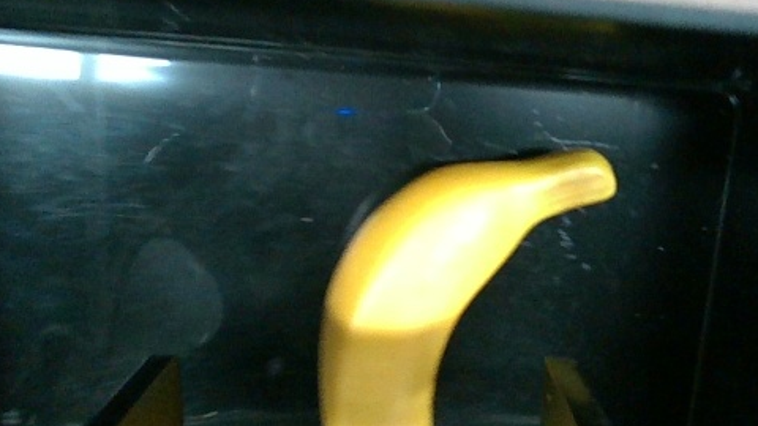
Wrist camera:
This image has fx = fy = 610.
Q: How far do I need to slide sideways to line up with the banana at (411, 314)? I need it in inches. Format: JSON Use signs: + is right.
A: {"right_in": 0.5}
Q: Using the camera on the wrist, should the hand be nudged up or down to point right at the banana at (411, 314)? Format: JSON
A: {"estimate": "up"}
